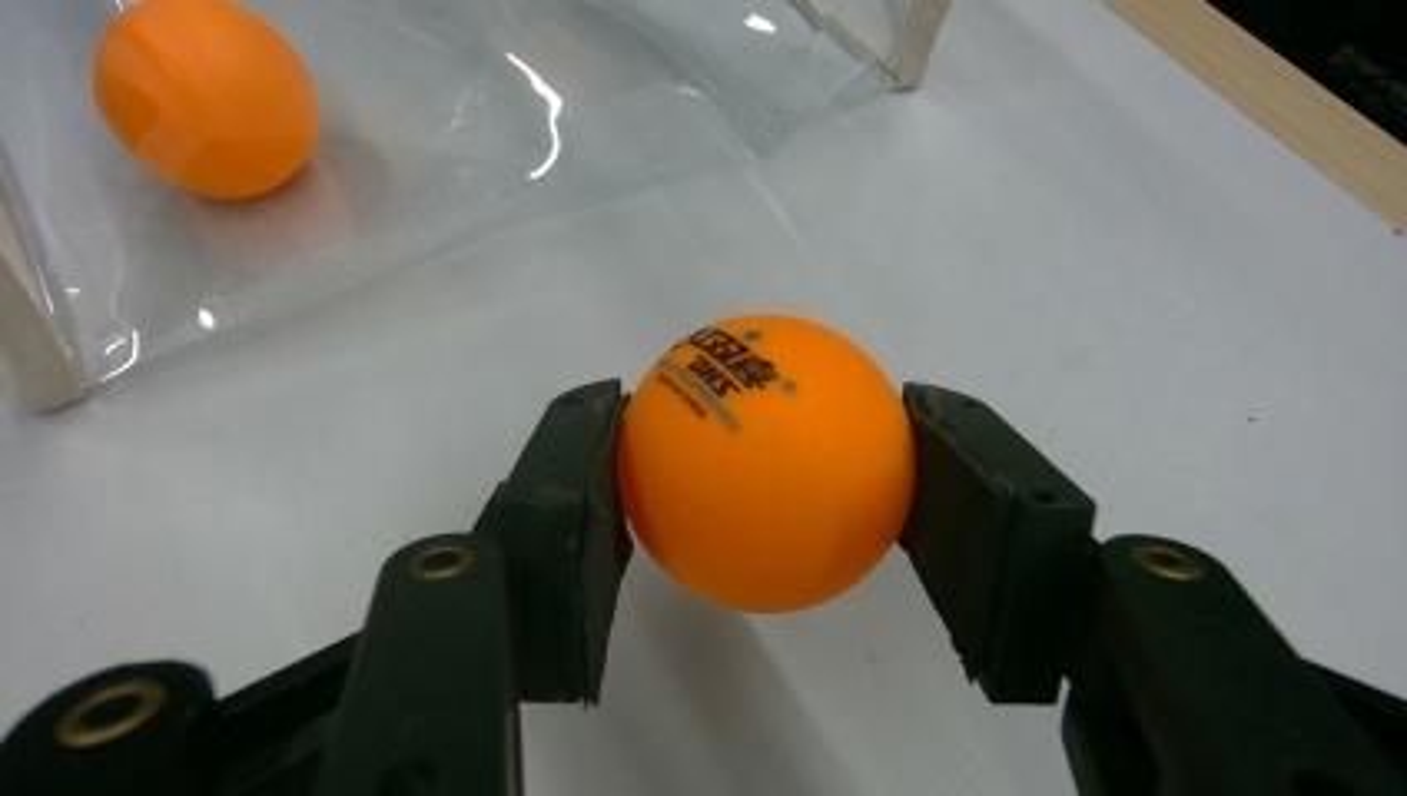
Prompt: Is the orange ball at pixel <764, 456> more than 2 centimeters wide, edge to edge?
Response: yes

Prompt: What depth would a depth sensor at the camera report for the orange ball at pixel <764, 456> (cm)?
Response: It's roughly 6.9 centimeters from the lens.

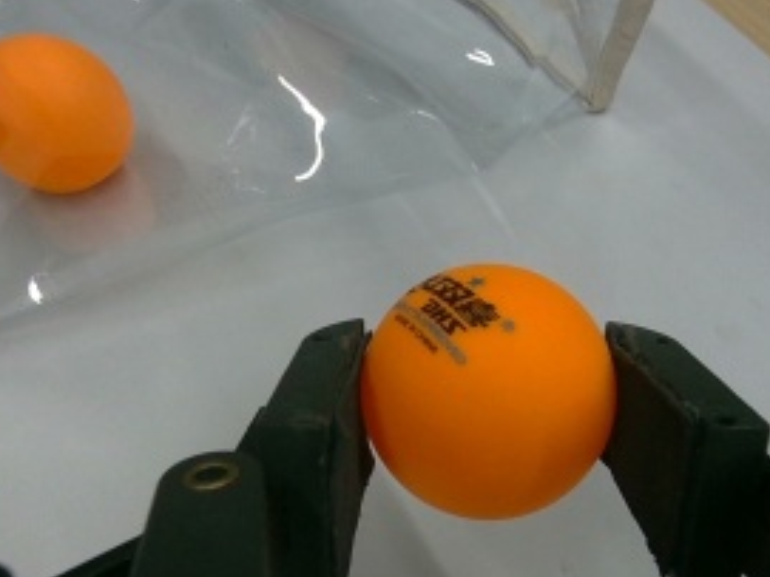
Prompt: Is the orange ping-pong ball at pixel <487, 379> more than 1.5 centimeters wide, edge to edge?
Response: yes

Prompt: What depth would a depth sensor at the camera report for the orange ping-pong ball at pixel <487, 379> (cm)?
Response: It's roughly 7.0 centimeters from the lens.

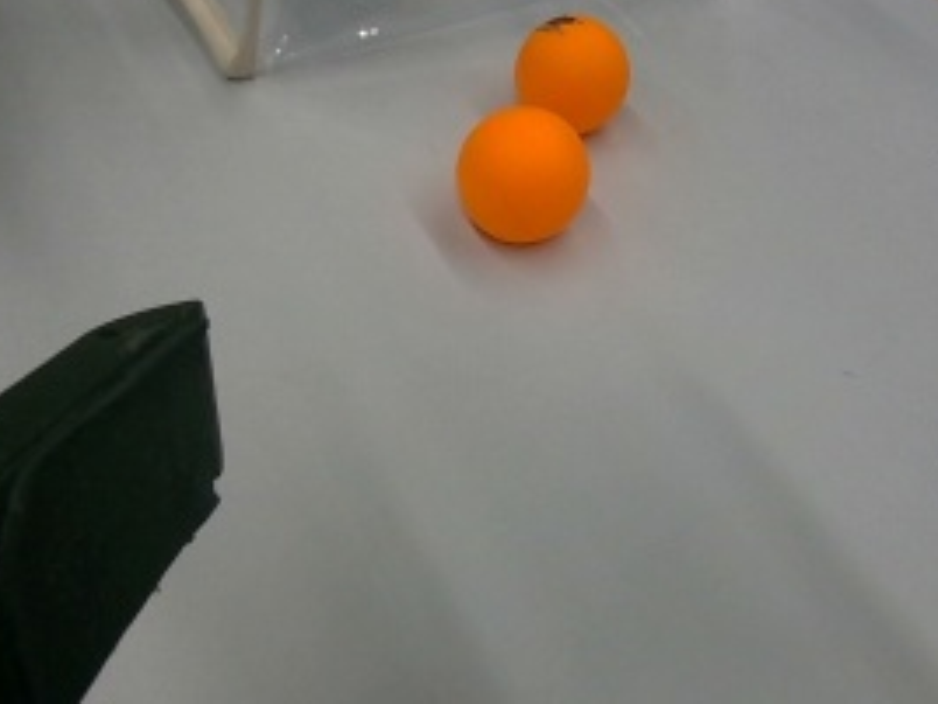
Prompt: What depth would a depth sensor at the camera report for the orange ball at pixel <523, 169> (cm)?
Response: It's roughly 21.3 centimeters from the lens.

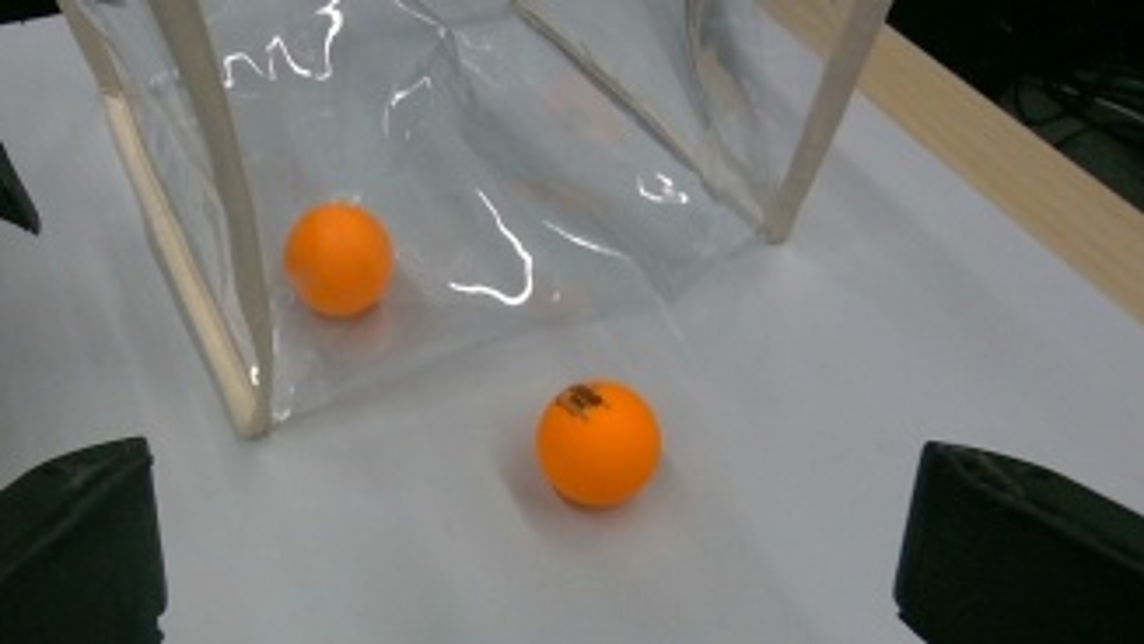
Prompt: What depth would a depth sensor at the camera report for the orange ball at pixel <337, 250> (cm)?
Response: It's roughly 26.3 centimeters from the lens.

